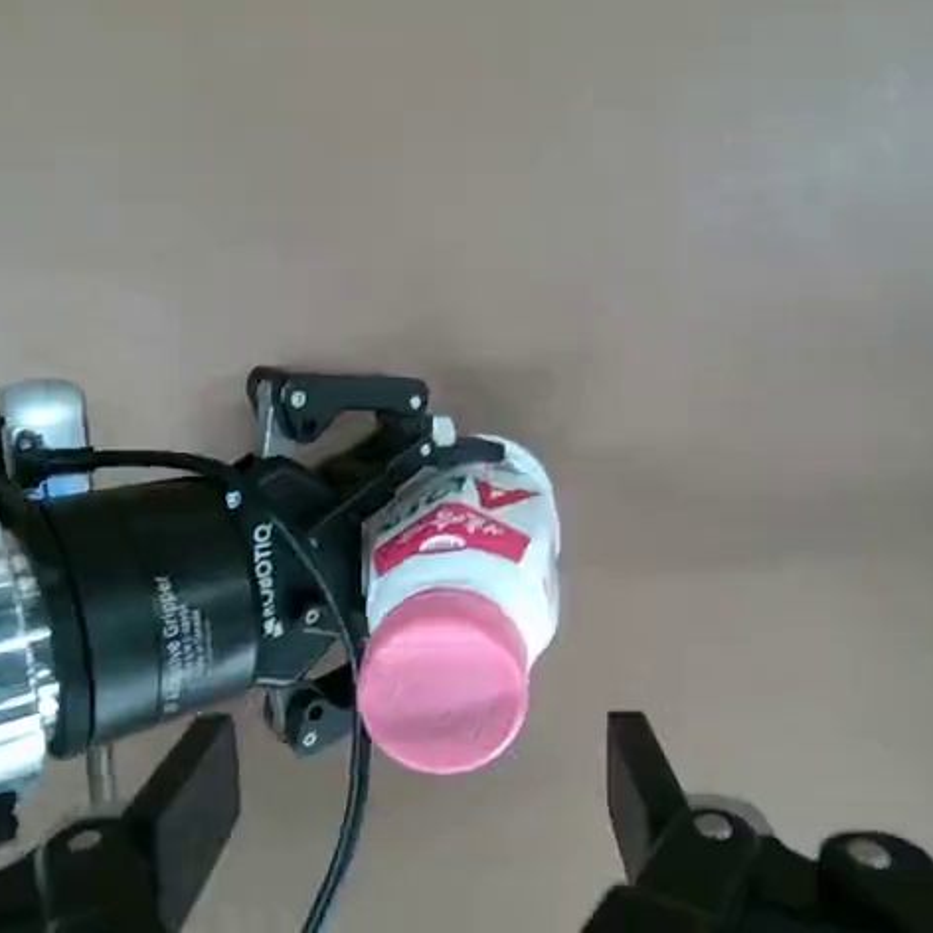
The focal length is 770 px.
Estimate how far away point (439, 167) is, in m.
0.346
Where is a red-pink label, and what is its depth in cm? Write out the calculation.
Pixel: (451, 526)
Opposite edges: (383, 542), (515, 529)
Apparent size = √((515 - 383)² + (542 - 529)²) = 133 px
True size ≈ 4.0 cm
Distance = focal length × true size / apparent size = 770 × 4.0 / 133 = 23.2 cm
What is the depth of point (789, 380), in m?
0.353
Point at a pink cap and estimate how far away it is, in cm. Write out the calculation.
Pixel: (441, 690)
Opposite edges: (442, 590), (442, 773)
Apparent size = 773 - 590 = 183 px
True size ≈ 4.3 cm
Distance = focal length × true size / apparent size = 770 × 4.3 / 183 = 18.1 cm
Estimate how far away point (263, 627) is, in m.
0.232
